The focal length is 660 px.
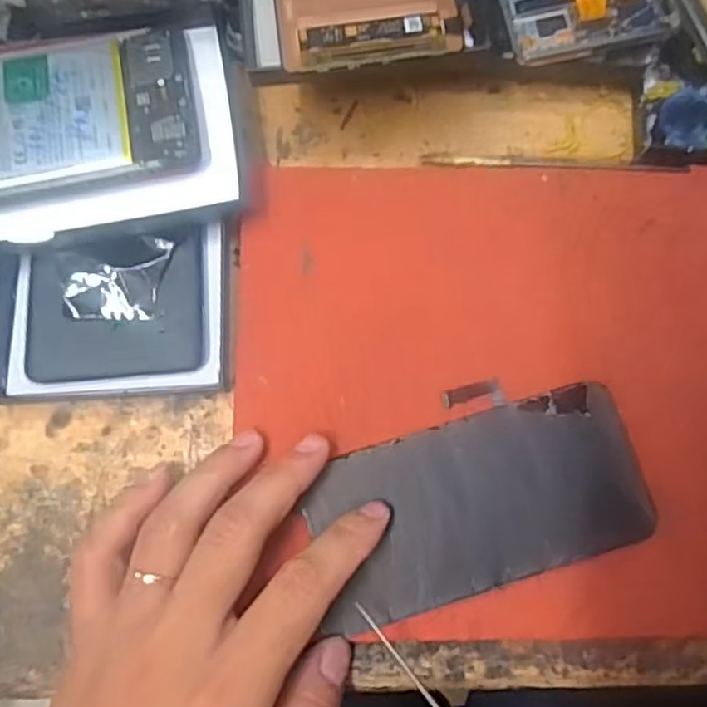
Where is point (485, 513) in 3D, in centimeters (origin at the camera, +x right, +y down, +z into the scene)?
(5.5, 6.5, 27.9)

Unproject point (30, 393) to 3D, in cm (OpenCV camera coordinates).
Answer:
(-13.8, 1.6, 29.4)

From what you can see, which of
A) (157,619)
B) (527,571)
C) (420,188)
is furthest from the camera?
(420,188)

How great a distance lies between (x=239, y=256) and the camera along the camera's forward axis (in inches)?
11.95

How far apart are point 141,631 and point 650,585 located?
196mm

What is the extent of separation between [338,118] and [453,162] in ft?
0.205

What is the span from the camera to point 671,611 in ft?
0.893

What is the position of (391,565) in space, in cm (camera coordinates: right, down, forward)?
(1.6, 8.4, 27.5)

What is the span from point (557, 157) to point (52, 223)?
23.3 cm

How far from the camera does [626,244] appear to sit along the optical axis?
0.303 m

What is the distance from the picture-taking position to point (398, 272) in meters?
0.303

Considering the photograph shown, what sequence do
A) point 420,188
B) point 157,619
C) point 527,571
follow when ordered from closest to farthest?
point 157,619
point 527,571
point 420,188

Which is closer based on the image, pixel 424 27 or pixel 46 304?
pixel 424 27

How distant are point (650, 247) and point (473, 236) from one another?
8.4cm

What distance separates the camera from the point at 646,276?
0.301 metres

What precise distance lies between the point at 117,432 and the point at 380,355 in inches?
4.66

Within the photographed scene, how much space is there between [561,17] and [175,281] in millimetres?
211

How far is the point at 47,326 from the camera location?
29.5 centimetres

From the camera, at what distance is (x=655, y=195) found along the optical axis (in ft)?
1.003

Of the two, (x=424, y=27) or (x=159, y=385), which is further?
(x=159, y=385)

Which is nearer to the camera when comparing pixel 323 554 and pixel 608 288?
pixel 323 554

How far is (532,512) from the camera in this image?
0.914ft

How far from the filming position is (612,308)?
0.980ft
